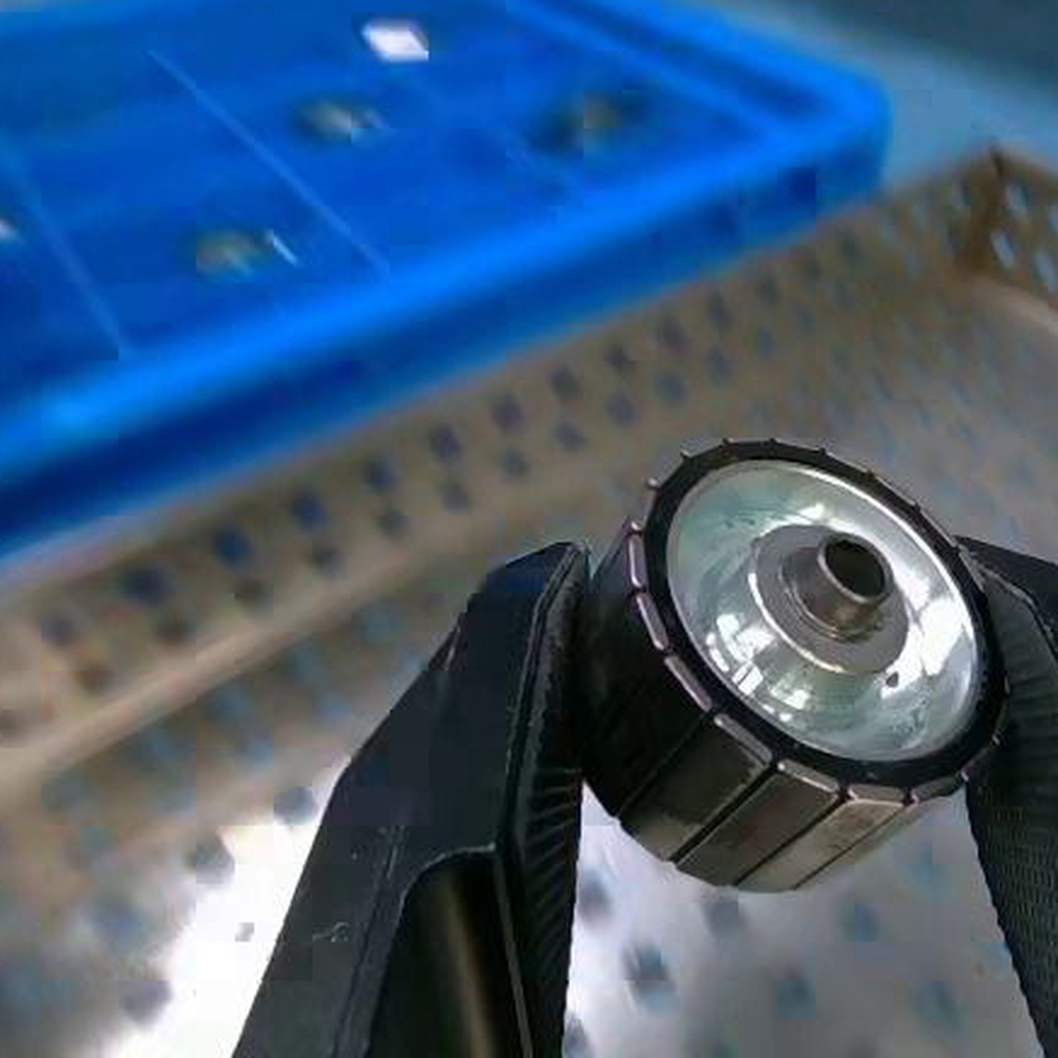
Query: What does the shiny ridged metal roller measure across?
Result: approx. 40 millimeters
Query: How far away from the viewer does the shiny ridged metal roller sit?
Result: approx. 75 millimeters
